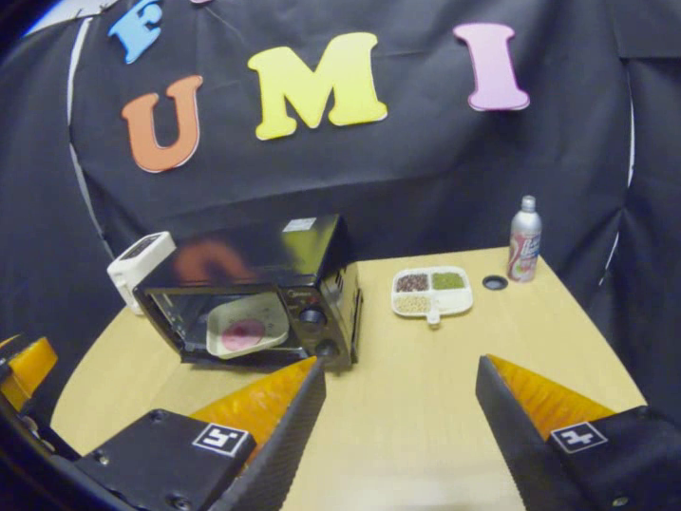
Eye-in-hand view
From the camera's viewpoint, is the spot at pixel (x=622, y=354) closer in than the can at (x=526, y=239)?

no

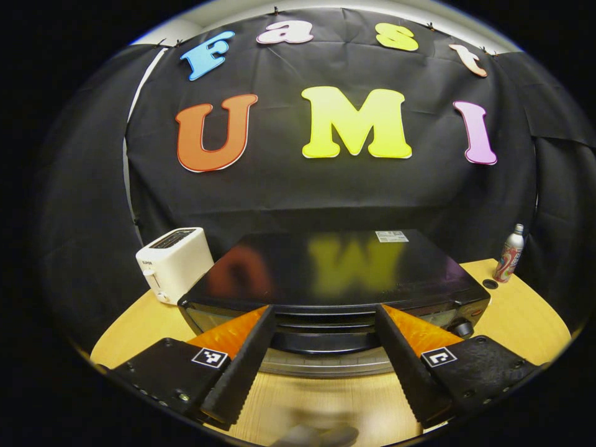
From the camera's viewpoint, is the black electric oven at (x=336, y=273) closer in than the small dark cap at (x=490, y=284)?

yes

